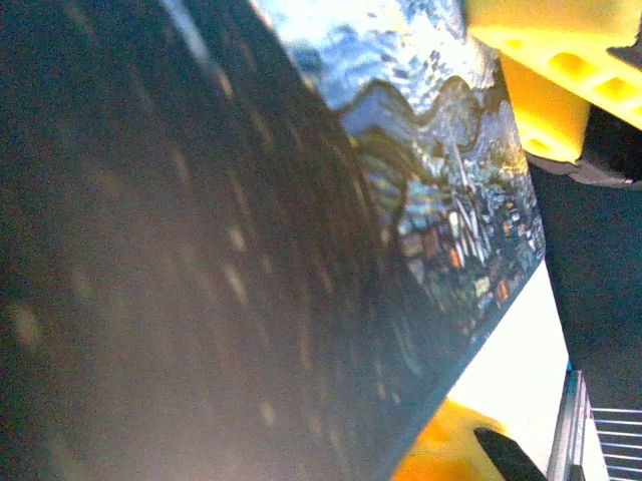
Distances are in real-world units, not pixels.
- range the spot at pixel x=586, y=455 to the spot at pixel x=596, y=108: 55 centimetres
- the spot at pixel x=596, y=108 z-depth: 13 centimetres
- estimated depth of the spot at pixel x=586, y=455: 50 centimetres
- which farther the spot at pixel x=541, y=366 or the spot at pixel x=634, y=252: the spot at pixel x=634, y=252
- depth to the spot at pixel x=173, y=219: 4 centimetres
